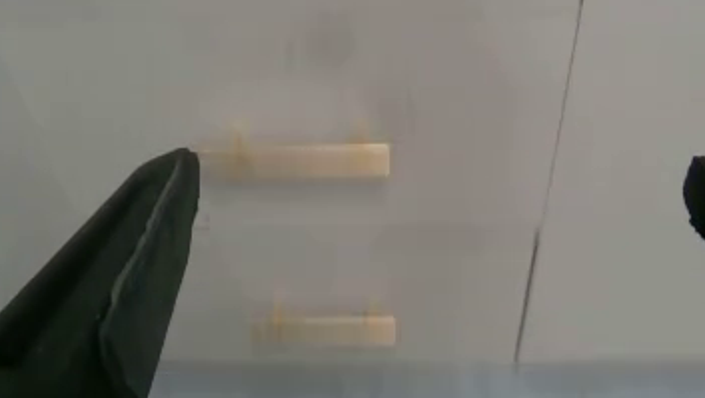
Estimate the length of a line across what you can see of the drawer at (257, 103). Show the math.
Actual span ≈ 38.9 cm
Edges: (26, 103), (560, 103)
Span in the image = 560 - 26 = 534 px
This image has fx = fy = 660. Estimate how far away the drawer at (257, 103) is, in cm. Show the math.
Depth = focal length * actual span / span in the image = 660 * 38.9 / 534 = 48.1 cm
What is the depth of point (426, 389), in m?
0.70
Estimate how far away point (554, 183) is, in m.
0.54
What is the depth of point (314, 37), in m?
0.44
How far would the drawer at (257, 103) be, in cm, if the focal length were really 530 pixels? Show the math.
Depth = focal length * actual span / span in the image = 530 * 38.9 / 534 = 38.6 cm
